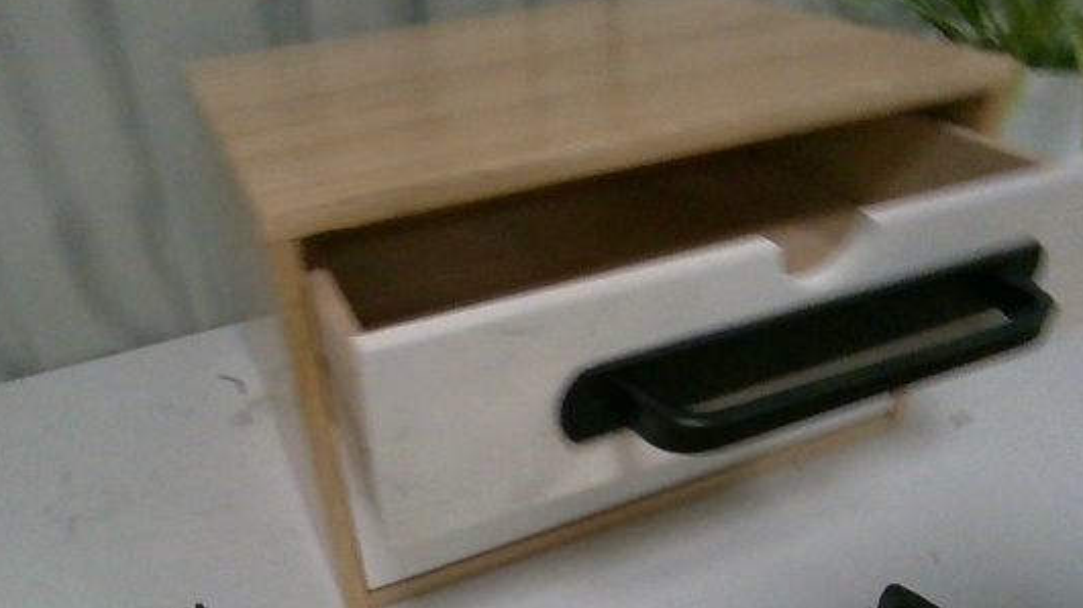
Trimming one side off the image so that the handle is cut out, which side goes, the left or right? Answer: right
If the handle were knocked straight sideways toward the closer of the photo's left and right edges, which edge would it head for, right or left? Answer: right
